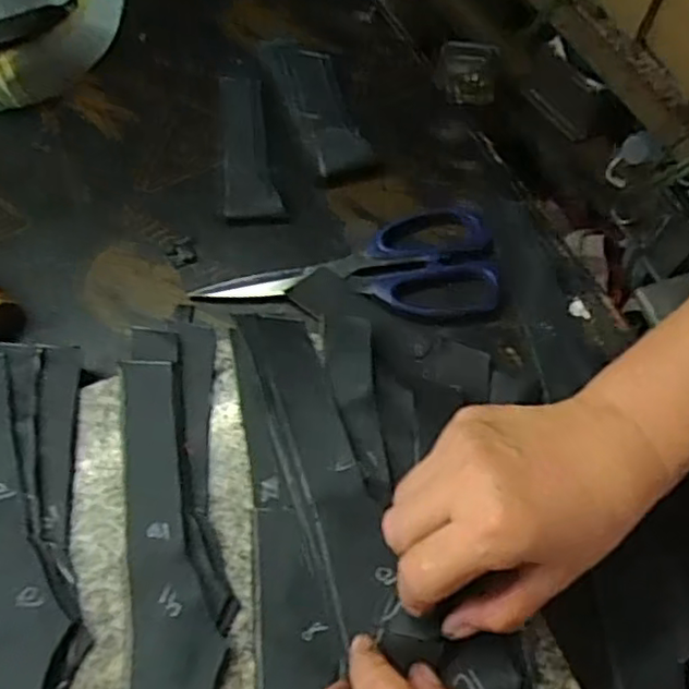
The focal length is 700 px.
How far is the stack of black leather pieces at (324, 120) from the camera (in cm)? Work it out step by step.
Edges: (283, 41), (348, 178)
Real size across the view ≈ 11.4 cm
Size in pixels = √((348 − 283)² + (178 − 41)²) = 152 px
Depth = focal length × real size / size in pixels = 700 × 11.4 / 152 = 52.5 cm
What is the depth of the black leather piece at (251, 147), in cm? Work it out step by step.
Edges: (244, 73), (251, 222)
Real size across the view ≈ 10.9 cm
Size in pixels = √((251 − 244)² + (222 − 73)²) = 149 px
Depth = focal length × real size / size in pixels = 700 × 10.9 / 149 = 51.2 cm
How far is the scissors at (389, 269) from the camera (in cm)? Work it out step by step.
Edges: (191, 300), (497, 262)
Real size across the view ≈ 19.7 cm
Size in pixels = √((497 − 191)² + (300 − 262)²) = 308 px
Depth = focal length × real size / size in pixels = 700 × 19.7 / 308 = 44.8 cm
